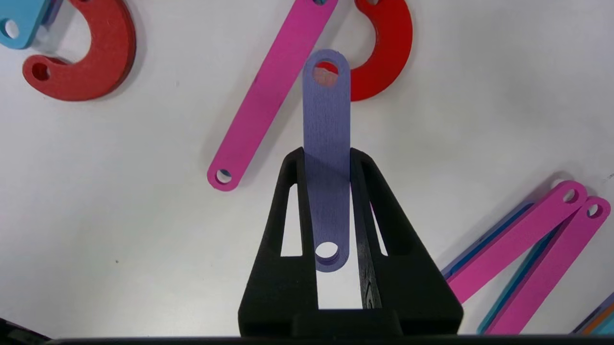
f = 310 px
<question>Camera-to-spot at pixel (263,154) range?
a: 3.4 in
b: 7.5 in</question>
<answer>b</answer>
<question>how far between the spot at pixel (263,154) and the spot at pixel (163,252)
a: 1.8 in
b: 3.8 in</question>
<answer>b</answer>
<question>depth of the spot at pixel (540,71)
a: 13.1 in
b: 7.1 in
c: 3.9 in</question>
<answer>b</answer>
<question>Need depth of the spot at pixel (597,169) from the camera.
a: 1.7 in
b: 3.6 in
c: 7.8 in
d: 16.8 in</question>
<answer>c</answer>
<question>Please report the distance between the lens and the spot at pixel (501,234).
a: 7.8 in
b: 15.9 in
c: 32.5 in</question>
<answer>a</answer>
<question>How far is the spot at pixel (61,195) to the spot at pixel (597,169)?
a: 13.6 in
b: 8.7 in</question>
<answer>a</answer>
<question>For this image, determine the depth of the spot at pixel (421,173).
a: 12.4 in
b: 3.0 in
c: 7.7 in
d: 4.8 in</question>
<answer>c</answer>
